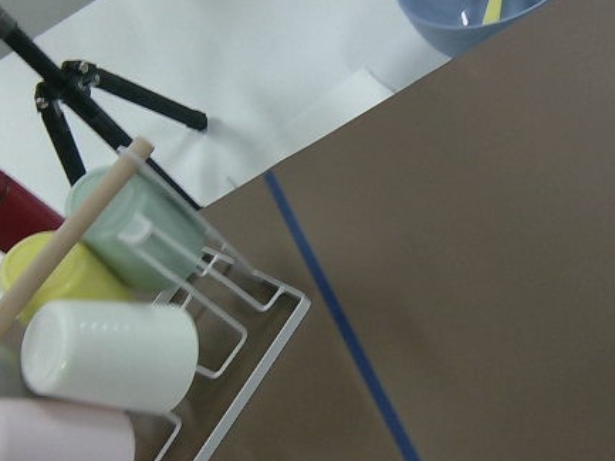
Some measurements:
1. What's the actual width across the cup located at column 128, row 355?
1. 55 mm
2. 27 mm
1
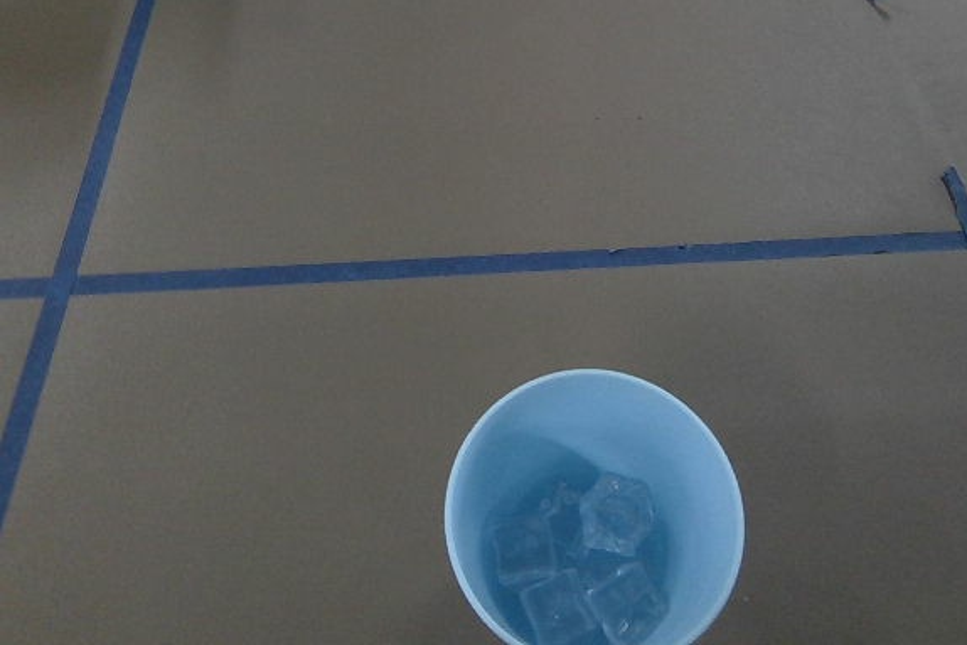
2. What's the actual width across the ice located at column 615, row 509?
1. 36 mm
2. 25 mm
2
